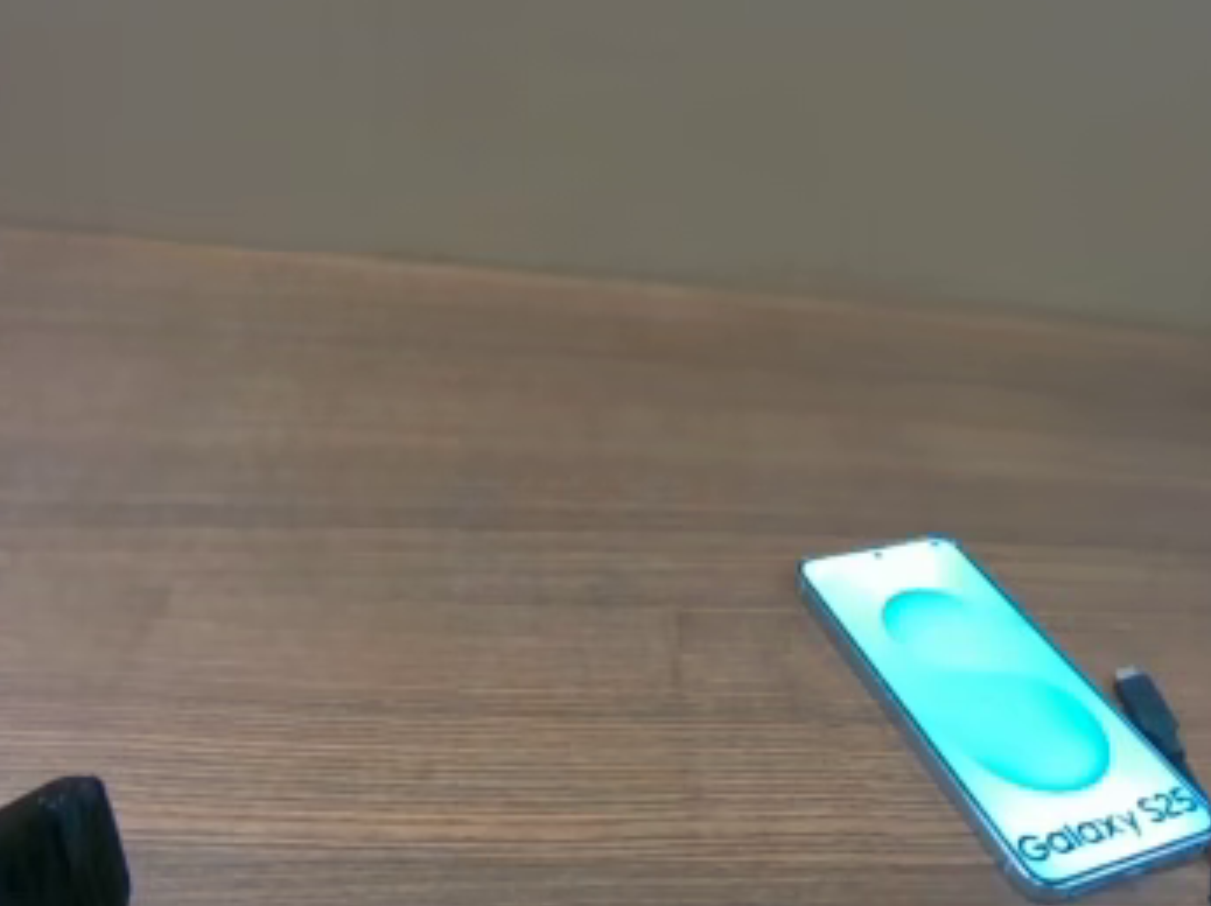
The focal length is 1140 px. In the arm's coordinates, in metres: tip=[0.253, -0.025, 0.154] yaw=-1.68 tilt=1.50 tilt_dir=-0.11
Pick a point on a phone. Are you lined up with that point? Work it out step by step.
Phone: at (1083, 806)
Where the gripper would land, going straight down: below the picture
Gap right in the picture ≈ 0.140 m
Gap up in the picture ≈ 0.163 m
Picture right, in the arm's axes = (cos(yaw), sin(yaw)) = (cos(-1.68), sin(-1.68)) = (-0.109, -0.994)
Picture up, in the arm's axes = (-sin(yaw), cos(yaw)) = (0.994, -0.109)
Move = gap right × picture right + gap up × picture up = 0.140 × (-0.109, -0.994) + 0.163 × (0.994, -0.109) = (0.147, -0.157) m
Goal = tip + move = (0.253, -0.025) + (0.147, -0.157) = (0.400, -0.182) m
Distance to move = √(0.147² + (-0.157)²) = 0.215 m
Lined up (within 0.02 m)? 0.215 ≥ 0.02, so no
